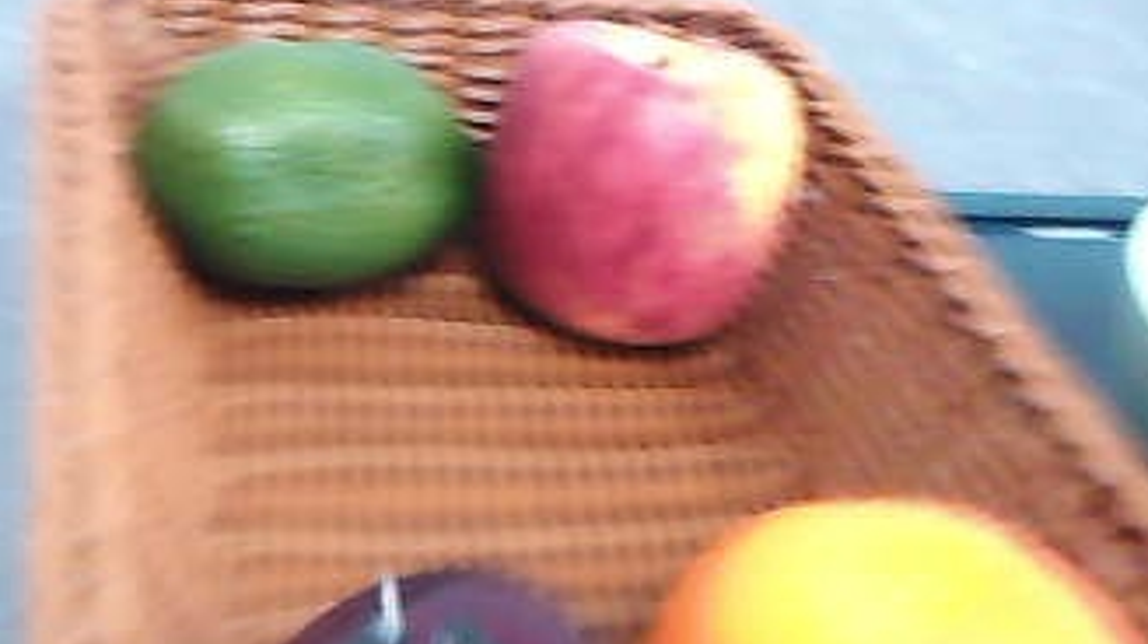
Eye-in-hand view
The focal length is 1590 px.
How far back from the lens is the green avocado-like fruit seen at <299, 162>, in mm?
approximately 349 mm
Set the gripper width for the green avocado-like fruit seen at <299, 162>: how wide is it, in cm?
approximately 7.8 cm
